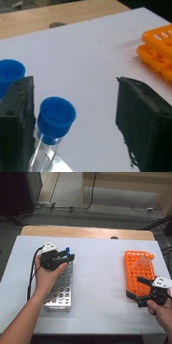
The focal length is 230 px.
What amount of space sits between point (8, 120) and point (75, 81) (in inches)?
9.65

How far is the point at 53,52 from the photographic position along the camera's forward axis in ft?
1.147

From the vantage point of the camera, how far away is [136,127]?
0.092 meters

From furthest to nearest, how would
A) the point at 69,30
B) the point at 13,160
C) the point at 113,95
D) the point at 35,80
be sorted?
the point at 69,30 → the point at 113,95 → the point at 35,80 → the point at 13,160

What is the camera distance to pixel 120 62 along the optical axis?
0.382 meters

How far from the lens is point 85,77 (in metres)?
0.327

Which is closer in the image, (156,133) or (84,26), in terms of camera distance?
(156,133)

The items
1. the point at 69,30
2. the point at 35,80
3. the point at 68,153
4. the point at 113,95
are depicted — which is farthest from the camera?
the point at 69,30

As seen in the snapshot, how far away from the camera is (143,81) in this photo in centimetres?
36.4

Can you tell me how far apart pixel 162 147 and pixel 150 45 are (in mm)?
306

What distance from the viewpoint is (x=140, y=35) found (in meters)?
0.474

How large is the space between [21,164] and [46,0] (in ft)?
6.124

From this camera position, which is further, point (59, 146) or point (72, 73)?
point (72, 73)

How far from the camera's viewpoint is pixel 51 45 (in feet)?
1.183

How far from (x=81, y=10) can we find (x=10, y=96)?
480 millimetres

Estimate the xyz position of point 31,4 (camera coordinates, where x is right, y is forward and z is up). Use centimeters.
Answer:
(-44.9, 189.1, 66.7)

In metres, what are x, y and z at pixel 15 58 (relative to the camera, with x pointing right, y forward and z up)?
(-0.097, 0.312, 0.038)

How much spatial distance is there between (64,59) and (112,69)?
2.95 inches

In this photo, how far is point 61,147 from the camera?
0.765 feet

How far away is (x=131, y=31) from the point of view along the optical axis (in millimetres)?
474

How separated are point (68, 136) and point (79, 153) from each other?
21mm

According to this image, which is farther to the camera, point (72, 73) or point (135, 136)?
point (72, 73)

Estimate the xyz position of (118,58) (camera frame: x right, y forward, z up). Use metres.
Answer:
(0.051, 0.390, 0.044)
